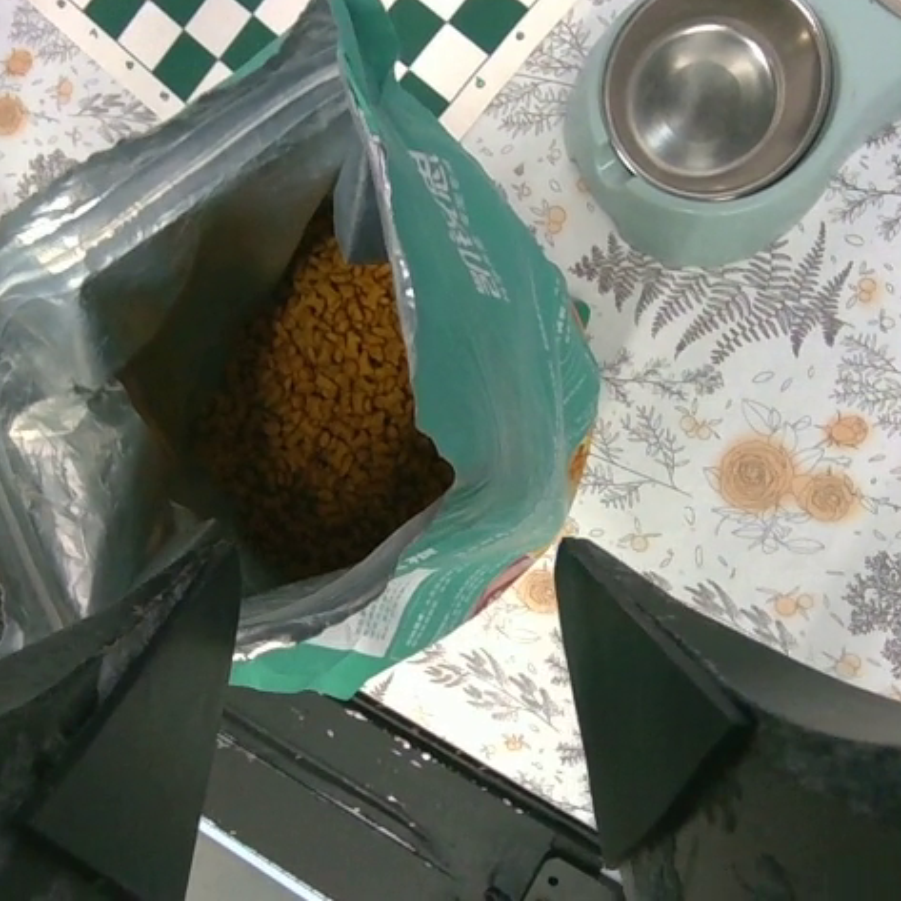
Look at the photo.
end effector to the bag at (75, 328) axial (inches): 3
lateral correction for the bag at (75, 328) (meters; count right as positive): -0.08
